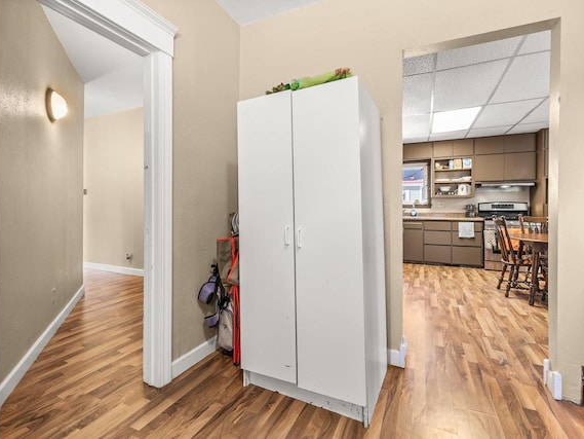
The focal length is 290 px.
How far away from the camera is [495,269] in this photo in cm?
505

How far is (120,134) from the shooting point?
490 cm

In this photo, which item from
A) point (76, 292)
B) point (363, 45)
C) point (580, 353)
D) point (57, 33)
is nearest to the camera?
point (580, 353)

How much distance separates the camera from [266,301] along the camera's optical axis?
1.72m

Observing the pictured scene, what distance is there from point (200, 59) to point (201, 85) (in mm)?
188

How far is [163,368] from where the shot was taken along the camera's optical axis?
1805mm

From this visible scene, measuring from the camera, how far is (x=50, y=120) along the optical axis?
8.56ft

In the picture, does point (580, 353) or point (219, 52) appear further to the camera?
point (219, 52)

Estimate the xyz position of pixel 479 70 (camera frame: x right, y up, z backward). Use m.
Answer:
(1.96, 1.55, -2.99)

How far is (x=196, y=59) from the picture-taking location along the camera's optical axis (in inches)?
81.6

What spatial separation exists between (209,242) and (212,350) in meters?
0.83

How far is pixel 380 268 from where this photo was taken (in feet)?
6.04

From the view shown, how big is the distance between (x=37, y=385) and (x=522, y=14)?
144 inches

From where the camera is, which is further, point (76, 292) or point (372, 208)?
point (76, 292)

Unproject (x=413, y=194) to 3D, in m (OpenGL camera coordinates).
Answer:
(2.69, 0.55, -6.40)

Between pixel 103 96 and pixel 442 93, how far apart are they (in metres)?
4.61

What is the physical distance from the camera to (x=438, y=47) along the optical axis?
75.3 inches

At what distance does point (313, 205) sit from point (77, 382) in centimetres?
184

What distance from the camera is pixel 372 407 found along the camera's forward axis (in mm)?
1518

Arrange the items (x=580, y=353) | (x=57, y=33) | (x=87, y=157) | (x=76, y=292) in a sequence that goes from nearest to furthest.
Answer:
(x=580, y=353) < (x=57, y=33) < (x=76, y=292) < (x=87, y=157)

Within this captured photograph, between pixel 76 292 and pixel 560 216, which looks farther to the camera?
pixel 76 292

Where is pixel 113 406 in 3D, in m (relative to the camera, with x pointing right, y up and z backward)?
(-0.98, -1.03, -1.62)

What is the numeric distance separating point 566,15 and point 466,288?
10.7ft
